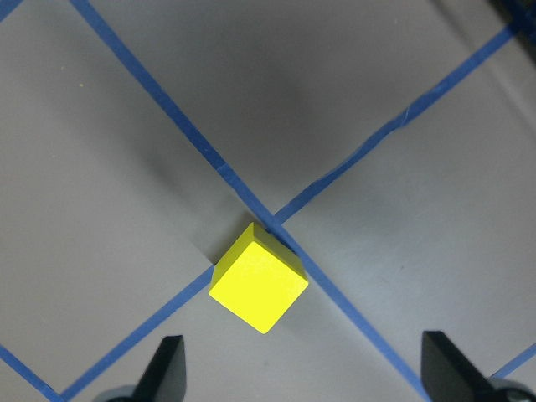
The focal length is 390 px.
How much is the width of the yellow block? A rough figure will do.
6 cm
Tell me the distance from the viewpoint to the yellow block. A rough figure will do.
26 cm
